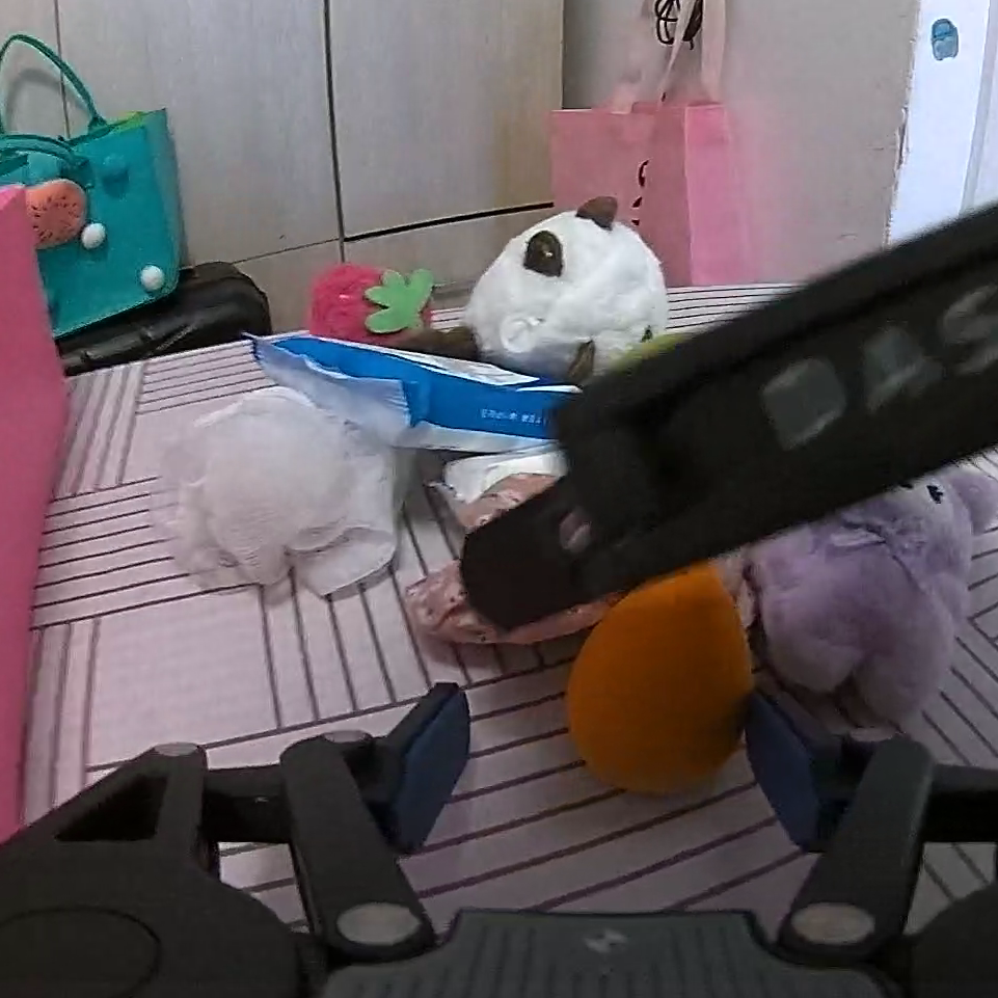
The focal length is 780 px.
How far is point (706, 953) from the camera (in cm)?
5.7
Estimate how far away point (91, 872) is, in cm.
5.8
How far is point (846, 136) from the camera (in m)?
0.61
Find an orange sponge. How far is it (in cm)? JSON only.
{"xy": [664, 676], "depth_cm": 13.8}
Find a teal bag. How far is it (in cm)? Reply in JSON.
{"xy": [110, 259], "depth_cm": 67.5}
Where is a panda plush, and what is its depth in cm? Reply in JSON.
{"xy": [577, 292], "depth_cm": 29.0}
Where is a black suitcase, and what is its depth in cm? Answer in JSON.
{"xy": [214, 306], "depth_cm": 76.9}
